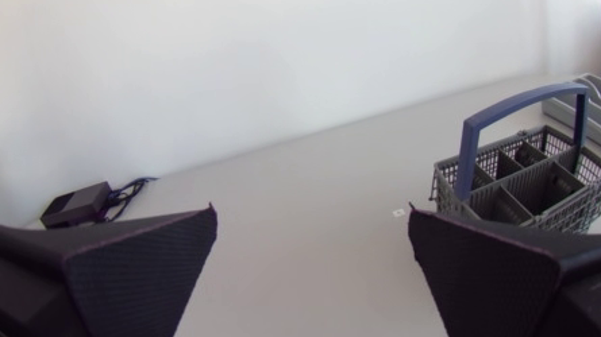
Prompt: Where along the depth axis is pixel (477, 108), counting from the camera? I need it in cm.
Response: Roughly 69.6 centimetres.

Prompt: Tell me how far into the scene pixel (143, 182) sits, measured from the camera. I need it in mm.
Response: 788 millimetres from the camera.

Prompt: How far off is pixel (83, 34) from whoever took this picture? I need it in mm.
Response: Roughly 582 millimetres.

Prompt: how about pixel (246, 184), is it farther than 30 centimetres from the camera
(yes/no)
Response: yes

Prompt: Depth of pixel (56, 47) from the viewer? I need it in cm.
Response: It's roughly 57.9 centimetres from the lens.

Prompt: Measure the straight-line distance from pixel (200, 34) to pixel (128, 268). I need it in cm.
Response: About 70.4 centimetres apart.

